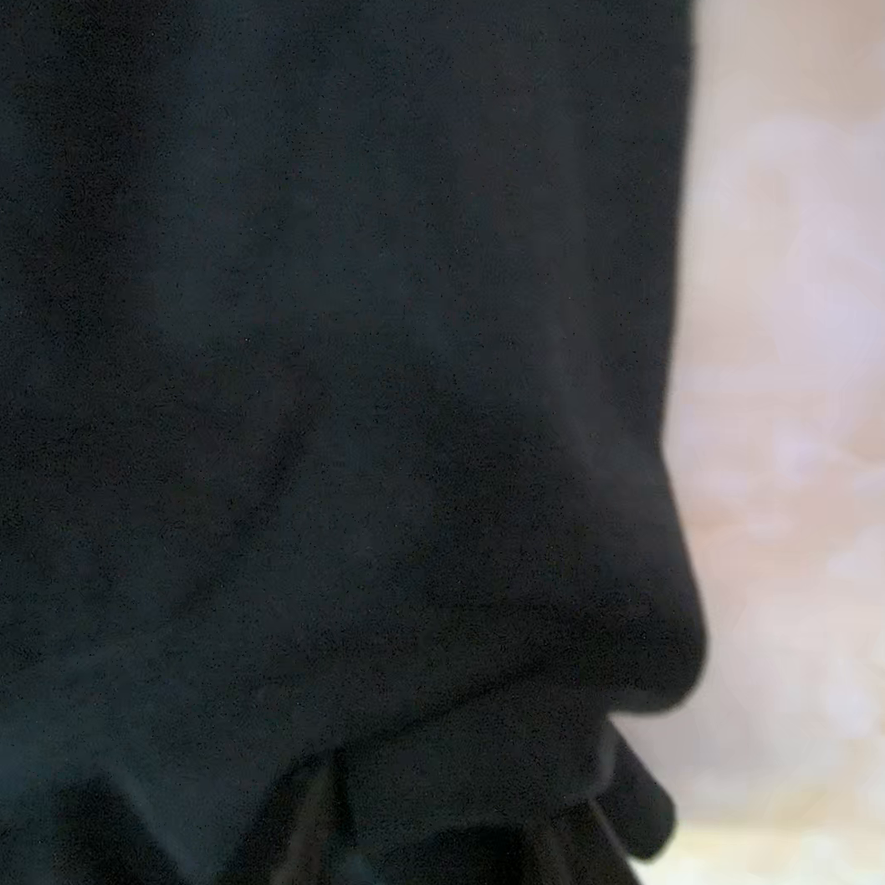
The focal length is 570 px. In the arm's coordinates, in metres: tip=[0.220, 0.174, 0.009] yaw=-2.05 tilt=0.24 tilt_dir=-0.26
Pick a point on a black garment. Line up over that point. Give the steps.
Black garment: at (150, 264)
Spot straight below the gripper: (416, 759)
Gap right in the image ≈ -0.036 m
Gap up in the image ≈ 0.075 m
Image right, in the arm's axes = (cos(yaw), sin(yaw)) = (cos(-2.05), sin(-2.05)) = (-0.461, -0.887)
Image up, in the arm's axes = (-sin(yaw), cos(yaw)) = (0.887, -0.461)
Move = gap right * image right + gap up * image up = -0.036 * (-0.461, -0.887) + 0.075 * (0.887, -0.461) = (0.083, -0.003) m
New position = tip + move = (0.220, 0.174) + (0.083, -0.003) = (0.303, 0.171) m
Length of the move = sqrt(0.083^2 + (-0.003)^2) = 0.083 m
Lined up already (within 0.02 m)? 0.083 >= 0.02, so no
